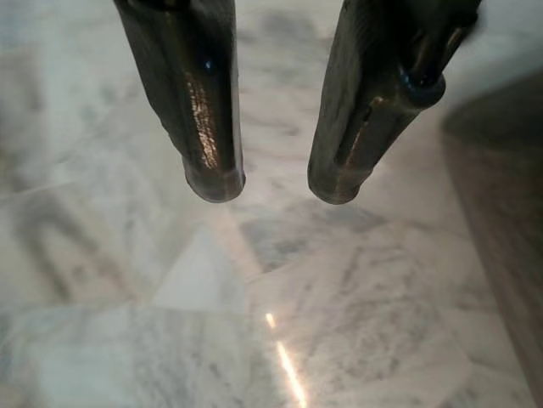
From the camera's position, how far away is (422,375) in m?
0.748

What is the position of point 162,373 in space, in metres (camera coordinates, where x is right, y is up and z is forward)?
(-0.306, -0.468, 0.914)

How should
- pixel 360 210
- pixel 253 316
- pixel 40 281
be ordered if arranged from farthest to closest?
pixel 40 281 → pixel 253 316 → pixel 360 210

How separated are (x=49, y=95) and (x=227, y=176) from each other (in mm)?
912

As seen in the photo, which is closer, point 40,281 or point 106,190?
point 106,190

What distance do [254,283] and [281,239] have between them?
132mm

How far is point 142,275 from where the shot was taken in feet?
2.752

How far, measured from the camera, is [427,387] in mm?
757

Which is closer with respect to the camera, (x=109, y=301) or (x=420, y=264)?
(x=420, y=264)

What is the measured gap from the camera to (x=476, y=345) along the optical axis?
0.751m

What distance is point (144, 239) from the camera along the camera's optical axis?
0.810 m

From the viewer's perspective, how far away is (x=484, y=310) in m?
0.735

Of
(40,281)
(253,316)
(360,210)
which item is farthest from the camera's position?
(40,281)

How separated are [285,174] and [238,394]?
23.62 inches

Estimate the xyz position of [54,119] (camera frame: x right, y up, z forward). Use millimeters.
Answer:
(-525, 201, 795)

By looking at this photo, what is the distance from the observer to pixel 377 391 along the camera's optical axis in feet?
2.519

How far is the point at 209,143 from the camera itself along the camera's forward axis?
66mm

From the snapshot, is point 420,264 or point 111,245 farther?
point 111,245

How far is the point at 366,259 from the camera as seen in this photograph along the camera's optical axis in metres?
0.678

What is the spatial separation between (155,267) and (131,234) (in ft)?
0.326

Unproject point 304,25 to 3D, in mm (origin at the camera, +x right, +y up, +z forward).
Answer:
(54, 313, 586)

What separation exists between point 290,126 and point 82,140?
0.508 metres

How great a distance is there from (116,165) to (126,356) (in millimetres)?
540
